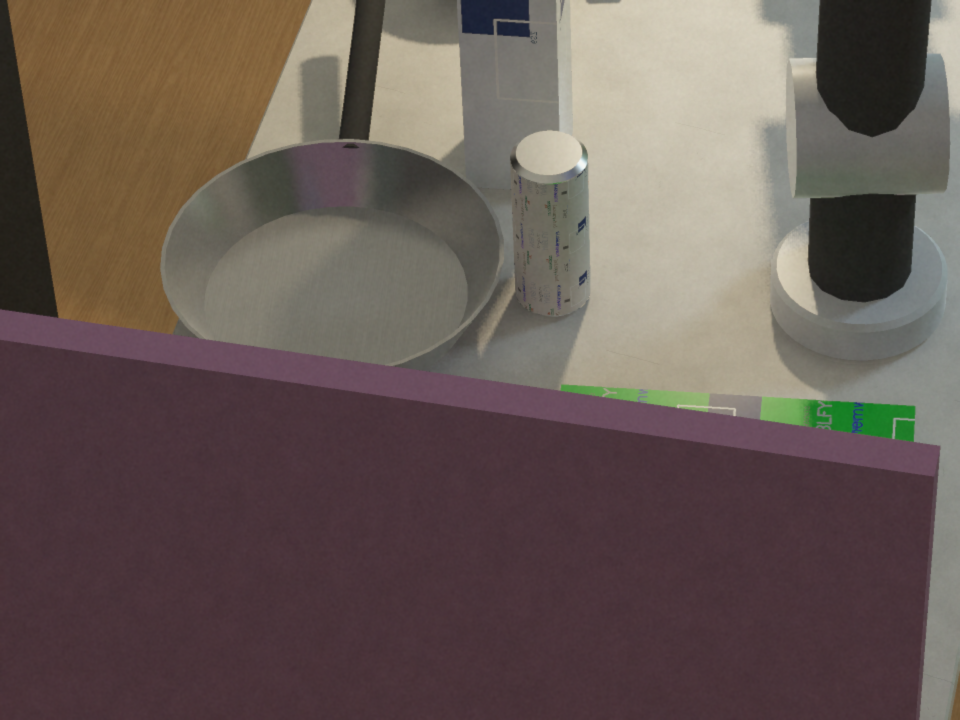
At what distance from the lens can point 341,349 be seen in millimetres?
2578

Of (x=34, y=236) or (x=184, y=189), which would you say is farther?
(x=184, y=189)

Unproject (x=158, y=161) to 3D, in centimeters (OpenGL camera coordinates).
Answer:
(-34.5, 21.3, -399.1)

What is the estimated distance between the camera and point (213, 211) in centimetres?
264.4

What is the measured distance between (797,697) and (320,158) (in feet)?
3.018

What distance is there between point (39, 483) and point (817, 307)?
819 millimetres

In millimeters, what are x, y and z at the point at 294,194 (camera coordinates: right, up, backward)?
(-134, 119, -2674)

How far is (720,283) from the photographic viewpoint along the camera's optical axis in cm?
261.7

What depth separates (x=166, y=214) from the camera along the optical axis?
393.2 cm

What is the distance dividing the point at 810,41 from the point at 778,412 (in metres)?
0.409

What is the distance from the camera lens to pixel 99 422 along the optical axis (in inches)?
71.95

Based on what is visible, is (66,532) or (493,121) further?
(493,121)

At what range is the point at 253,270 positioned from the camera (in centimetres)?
263.7

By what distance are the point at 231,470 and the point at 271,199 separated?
2.812 feet

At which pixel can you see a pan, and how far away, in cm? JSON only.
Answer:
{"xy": [337, 242], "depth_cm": 265.4}

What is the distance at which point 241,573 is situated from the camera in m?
1.884

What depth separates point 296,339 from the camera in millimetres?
2586

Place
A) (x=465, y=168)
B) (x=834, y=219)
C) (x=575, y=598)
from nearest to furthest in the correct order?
1. (x=575, y=598)
2. (x=834, y=219)
3. (x=465, y=168)
